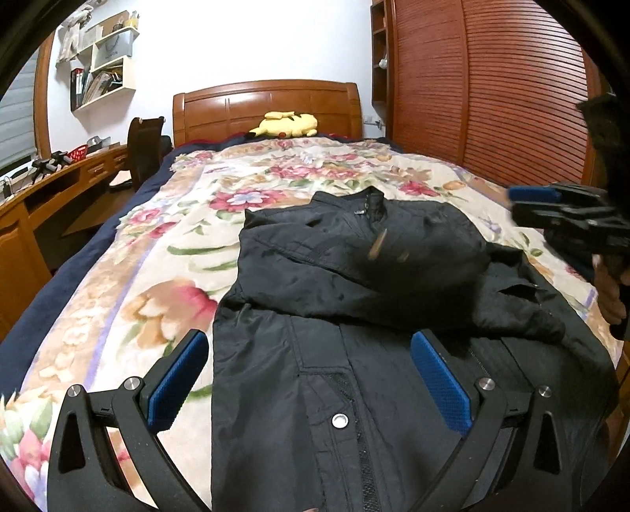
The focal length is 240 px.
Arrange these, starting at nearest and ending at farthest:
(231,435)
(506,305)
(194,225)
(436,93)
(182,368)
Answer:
(182,368), (231,435), (506,305), (194,225), (436,93)

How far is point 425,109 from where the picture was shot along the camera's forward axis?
3.456ft

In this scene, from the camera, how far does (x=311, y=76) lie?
1.37 metres

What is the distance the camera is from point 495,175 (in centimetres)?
76.9

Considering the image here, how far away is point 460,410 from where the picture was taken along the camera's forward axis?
5.8 cm

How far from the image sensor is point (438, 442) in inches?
4.95

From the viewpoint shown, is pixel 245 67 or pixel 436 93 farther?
pixel 245 67

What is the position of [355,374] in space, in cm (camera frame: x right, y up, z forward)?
(3.9, -9.2, 19.2)

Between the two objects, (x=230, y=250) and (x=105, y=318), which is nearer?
(x=105, y=318)

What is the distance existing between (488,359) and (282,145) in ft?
4.39

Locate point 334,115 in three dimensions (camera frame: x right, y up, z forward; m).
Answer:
(0.175, 1.075, 1.510)

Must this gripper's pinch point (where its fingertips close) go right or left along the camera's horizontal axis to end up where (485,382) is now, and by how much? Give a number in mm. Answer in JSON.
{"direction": "right", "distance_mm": 63}

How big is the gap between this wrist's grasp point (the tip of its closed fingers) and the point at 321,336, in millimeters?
108

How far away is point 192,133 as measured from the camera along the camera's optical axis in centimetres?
130.6

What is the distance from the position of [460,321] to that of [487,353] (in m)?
0.05

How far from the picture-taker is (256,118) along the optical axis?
1.38 metres

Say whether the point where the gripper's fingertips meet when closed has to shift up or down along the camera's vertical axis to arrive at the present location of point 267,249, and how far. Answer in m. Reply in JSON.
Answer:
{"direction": "up", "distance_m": 0.058}

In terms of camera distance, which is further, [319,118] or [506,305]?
[319,118]

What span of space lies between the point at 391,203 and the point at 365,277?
0.969 feet

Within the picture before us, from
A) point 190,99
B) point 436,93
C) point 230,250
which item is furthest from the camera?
point 190,99

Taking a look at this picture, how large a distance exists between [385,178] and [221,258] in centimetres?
61.3

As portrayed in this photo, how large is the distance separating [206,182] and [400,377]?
2.630 feet

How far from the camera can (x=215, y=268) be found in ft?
1.11

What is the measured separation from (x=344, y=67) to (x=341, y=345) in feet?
6.41

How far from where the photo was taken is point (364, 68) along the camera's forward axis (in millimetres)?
1395

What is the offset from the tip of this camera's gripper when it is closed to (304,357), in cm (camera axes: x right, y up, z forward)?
(-0.4, -4.7, 8.1)

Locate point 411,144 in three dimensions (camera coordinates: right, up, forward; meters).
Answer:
(0.623, 0.747, 1.273)
